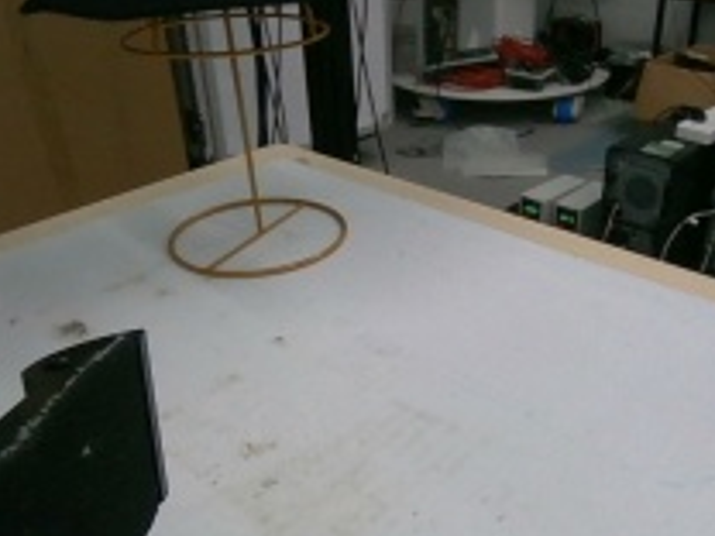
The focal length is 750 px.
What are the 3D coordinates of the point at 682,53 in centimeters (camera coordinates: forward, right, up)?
(290.1, 128.2, 84.8)

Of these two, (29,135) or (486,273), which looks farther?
(29,135)

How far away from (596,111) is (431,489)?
3.129 metres

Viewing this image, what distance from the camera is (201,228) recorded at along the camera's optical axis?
719 millimetres

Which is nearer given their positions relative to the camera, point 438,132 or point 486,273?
point 486,273

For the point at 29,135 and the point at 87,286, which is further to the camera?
the point at 29,135

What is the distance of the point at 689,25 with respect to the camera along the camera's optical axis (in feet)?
11.059

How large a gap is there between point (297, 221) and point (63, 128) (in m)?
1.625

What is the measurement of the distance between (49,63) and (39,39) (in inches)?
2.44

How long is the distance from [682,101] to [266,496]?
8.992 feet

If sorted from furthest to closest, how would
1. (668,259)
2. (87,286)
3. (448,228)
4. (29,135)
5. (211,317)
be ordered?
1. (29,135)
2. (668,259)
3. (448,228)
4. (87,286)
5. (211,317)

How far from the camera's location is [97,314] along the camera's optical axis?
58.8cm

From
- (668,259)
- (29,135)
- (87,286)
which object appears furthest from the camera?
(29,135)

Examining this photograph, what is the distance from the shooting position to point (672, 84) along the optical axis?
274.7cm

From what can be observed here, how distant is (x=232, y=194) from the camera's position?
2.593 ft

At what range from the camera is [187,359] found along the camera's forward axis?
0.525 meters

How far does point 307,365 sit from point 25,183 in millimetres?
1875

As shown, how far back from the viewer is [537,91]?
3.114m

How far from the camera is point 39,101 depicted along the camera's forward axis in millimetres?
2072

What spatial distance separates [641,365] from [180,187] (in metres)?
0.526

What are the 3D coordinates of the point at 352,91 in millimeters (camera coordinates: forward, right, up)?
(1673, -8, 385)

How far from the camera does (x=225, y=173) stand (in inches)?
33.27

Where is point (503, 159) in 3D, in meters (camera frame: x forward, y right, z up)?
(2.761, 0.543, 0.398)
